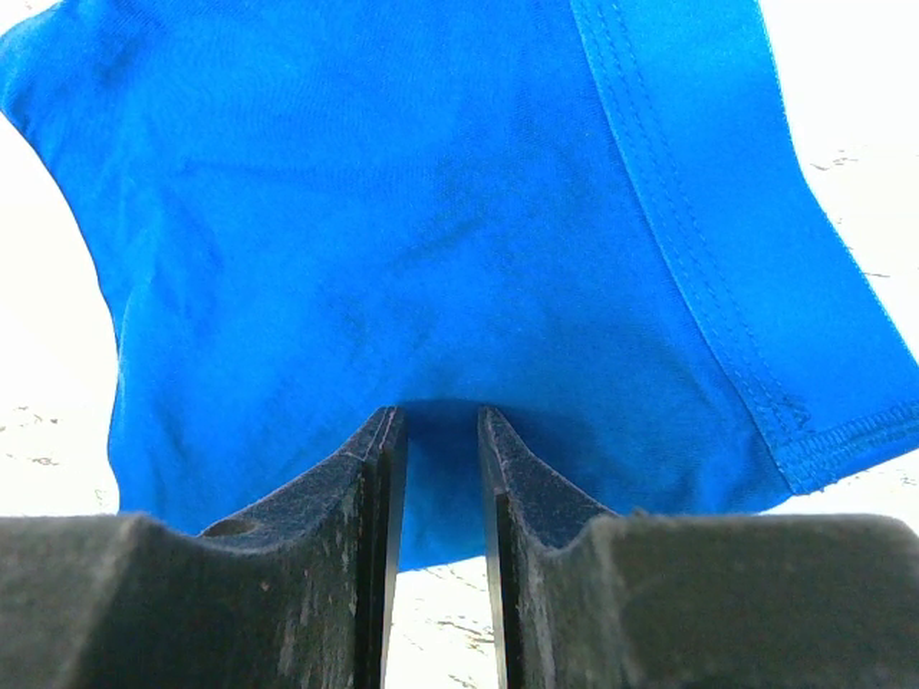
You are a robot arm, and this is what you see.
### Quick one: is the blue cloth at pixel (537,208) leftward of the tool tip? Write 1 for yes and 0 for no.
0

### Robot self-check: advance 0.49 inches in gripper direction; still short of the blue cloth at pixel (537,208)? Write 1 for yes and 0 for no.
1

